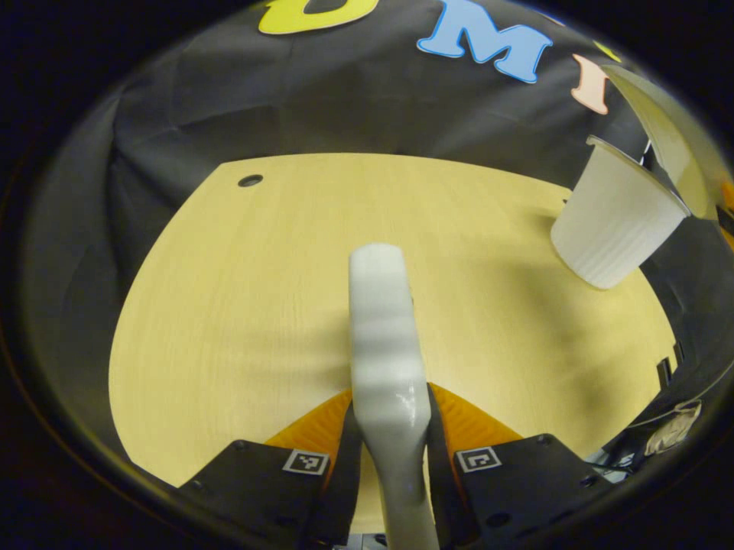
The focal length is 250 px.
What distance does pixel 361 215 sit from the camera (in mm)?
381

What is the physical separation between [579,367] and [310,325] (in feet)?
1.167

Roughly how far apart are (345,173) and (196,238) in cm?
32.0

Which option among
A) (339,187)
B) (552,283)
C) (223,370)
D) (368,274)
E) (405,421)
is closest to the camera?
(405,421)

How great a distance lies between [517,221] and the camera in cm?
40.6

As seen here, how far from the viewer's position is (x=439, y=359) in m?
0.230

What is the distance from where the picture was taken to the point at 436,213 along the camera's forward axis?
397 mm

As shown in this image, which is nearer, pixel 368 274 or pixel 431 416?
pixel 431 416

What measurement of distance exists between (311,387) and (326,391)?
15 mm

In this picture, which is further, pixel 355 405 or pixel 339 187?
pixel 339 187

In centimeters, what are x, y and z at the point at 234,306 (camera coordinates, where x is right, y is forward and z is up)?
(-16.2, 26.2, -4.3)

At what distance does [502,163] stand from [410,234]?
1.426ft

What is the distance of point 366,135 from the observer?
1.506ft

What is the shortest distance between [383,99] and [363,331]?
50.4 centimetres

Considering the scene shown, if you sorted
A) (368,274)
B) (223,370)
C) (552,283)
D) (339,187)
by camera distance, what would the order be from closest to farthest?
(368,274), (223,370), (552,283), (339,187)

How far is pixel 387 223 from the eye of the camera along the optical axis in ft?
1.219

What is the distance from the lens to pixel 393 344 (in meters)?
0.117

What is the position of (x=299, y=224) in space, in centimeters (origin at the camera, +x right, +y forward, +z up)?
(-10.6, 36.0, 8.9)

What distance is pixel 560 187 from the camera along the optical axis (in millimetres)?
550

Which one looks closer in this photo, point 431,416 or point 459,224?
point 431,416

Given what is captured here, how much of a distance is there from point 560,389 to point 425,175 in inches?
20.06

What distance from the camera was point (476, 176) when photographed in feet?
1.642

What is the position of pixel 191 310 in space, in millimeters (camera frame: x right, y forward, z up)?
(-228, 251, -50)
